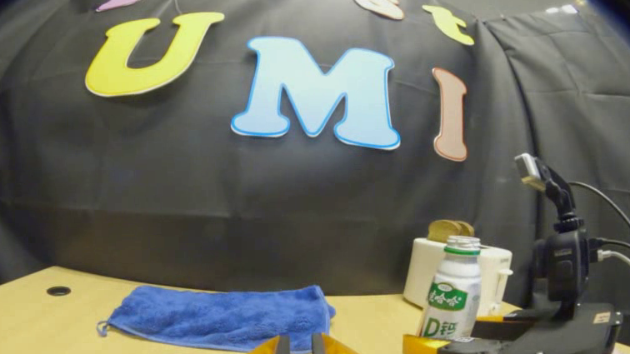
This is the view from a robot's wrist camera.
Can you tell how far point (288, 253) is from the camera?
21.5 inches.
Camera-to-point (216, 152) range?
21.1 inches.
Camera-to-point (302, 91) range?
23.7 inches.
Quick one: point (176, 200) or point (292, 41), which is farther out from the camera?
Point (292, 41).
What's the z-distance of point (502, 255) from the camera?
15.5 inches.
Point (216, 152) from point (502, 255), distance?
24.3 inches.
